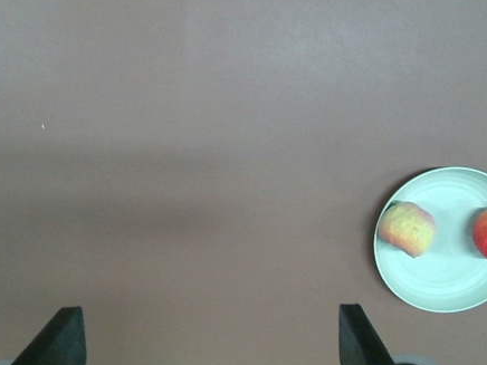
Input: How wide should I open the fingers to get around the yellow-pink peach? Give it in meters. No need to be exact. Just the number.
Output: 0.07
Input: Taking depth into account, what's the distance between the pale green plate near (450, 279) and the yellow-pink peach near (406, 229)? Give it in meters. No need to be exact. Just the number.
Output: 0.15
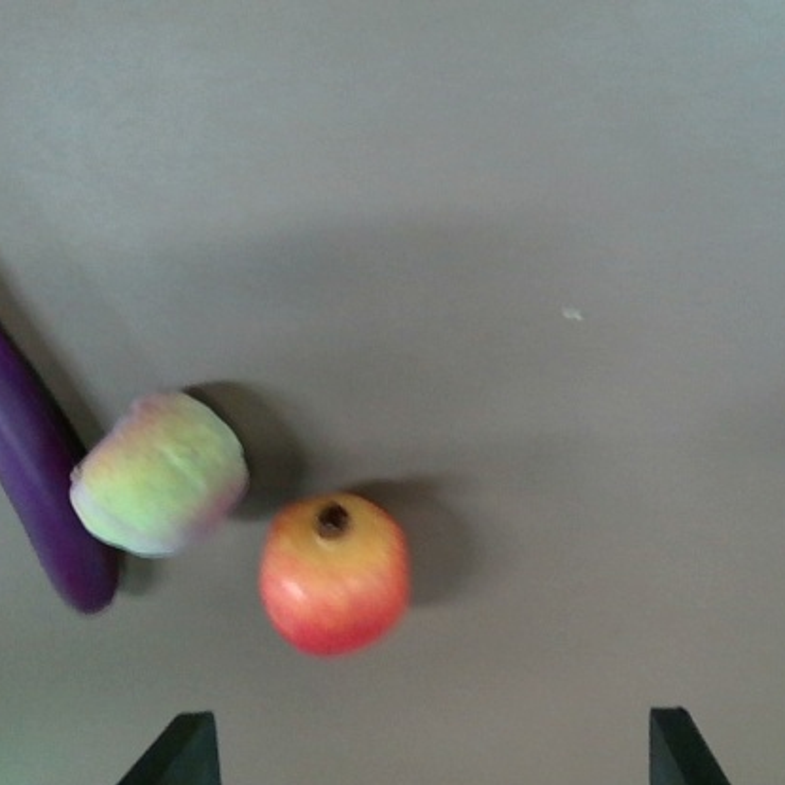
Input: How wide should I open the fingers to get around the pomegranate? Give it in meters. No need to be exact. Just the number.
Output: 0.07
